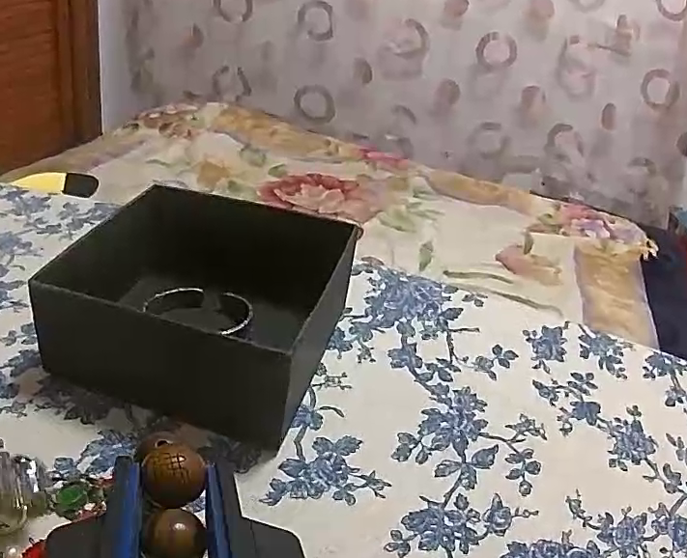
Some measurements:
Not the pixel distance, the real one: how far is the point at 463,130 from the point at 317,43, in meters?
A straight line from the point at 463,130 to the point at 317,43 would be 0.61 m long.
Which has the lower depth value, the point at 463,130 or the point at 299,135?
When the point at 463,130 and the point at 299,135 are compared by distance to the camera, the closer is the point at 299,135.
Find the distance between the point at 299,135 and the point at 246,221. I need it in meters.
From the point at 299,135 to the point at 246,221 it is 1.20 m.
